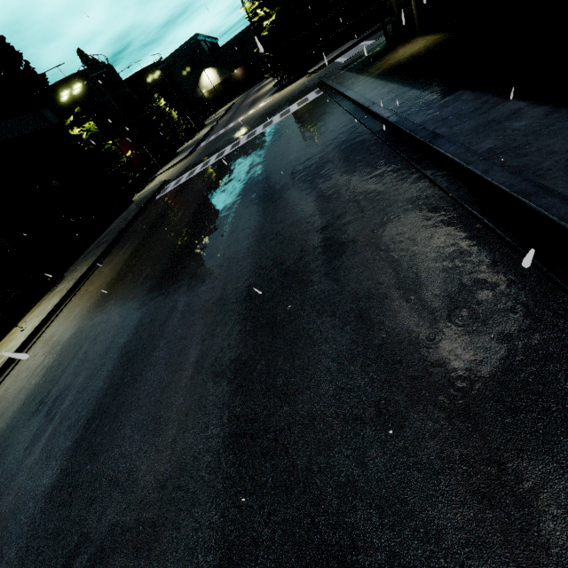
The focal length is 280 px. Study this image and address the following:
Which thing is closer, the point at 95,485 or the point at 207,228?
the point at 95,485

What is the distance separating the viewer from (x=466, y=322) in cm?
325

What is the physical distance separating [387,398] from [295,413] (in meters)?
1.13

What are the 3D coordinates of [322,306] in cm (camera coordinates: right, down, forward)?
(63, 37, 461)

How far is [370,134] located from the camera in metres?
8.88

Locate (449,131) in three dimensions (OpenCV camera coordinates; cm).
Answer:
(347, -319, 595)

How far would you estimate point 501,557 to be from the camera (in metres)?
1.98

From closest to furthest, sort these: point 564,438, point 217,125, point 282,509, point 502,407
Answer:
point 564,438 → point 502,407 → point 282,509 → point 217,125

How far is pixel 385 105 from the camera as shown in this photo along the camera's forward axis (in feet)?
30.4

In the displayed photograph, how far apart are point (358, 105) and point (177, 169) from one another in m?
23.3

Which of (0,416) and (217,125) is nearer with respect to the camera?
(0,416)

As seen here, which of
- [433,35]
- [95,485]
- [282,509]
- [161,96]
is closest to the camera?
[282,509]

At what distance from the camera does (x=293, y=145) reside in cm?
1270

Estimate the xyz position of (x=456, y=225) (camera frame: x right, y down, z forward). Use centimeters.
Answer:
(265, -89, 437)

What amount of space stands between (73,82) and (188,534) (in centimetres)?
4335

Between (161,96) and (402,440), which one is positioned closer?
(402,440)

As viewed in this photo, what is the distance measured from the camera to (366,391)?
327 centimetres

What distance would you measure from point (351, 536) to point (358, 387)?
1.35 metres

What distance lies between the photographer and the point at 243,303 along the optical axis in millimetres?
5809

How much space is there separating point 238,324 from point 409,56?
554 inches

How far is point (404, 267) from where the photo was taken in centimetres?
431

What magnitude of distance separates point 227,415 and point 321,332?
1793 millimetres

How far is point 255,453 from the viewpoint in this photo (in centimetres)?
342
